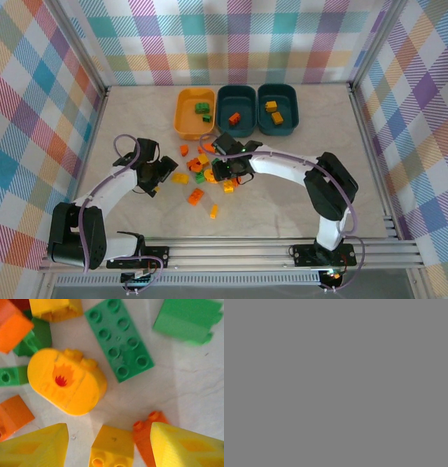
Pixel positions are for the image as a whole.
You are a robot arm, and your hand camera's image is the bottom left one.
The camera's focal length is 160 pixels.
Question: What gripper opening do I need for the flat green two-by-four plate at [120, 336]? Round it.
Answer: 0.03 m

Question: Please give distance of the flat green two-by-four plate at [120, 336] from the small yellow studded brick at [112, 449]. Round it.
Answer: 0.08 m

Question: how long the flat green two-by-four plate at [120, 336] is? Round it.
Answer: 0.06 m

